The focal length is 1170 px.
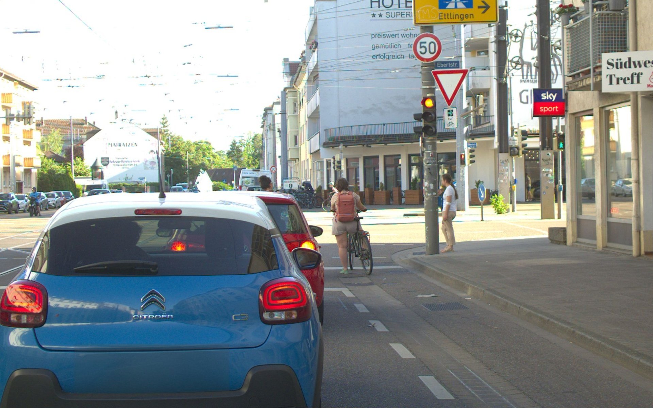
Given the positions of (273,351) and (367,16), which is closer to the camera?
(273,351)

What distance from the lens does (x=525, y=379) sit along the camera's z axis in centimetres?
910

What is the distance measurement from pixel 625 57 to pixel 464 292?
4523 mm

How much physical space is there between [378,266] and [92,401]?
53.4 feet

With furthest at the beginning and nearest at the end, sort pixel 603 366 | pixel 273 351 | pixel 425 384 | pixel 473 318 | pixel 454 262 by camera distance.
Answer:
pixel 454 262
pixel 473 318
pixel 603 366
pixel 425 384
pixel 273 351

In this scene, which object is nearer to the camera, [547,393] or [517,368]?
[547,393]

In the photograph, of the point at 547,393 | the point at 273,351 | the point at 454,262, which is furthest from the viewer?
the point at 454,262

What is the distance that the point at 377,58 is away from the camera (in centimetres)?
7391

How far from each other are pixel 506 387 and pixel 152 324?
4186 millimetres

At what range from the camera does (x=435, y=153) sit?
2746 inches

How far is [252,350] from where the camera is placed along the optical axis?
18.4 ft

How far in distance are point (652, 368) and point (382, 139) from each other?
5969 cm

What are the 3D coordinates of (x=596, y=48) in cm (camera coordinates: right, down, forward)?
(462, -257, 1982)

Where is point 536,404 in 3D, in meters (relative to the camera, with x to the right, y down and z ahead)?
(1.50, 1.44, 8.26)

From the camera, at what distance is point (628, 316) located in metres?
11.9

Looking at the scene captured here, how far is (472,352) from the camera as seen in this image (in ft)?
35.3

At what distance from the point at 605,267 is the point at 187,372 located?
13.0 m

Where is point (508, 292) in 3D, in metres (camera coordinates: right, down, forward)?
(2.34, 1.17, 14.80)

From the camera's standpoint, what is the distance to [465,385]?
357 inches

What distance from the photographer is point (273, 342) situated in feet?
18.7

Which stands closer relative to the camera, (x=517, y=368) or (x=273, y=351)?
(x=273, y=351)

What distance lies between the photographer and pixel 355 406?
8141 millimetres

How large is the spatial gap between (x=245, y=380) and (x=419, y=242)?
23.2 metres
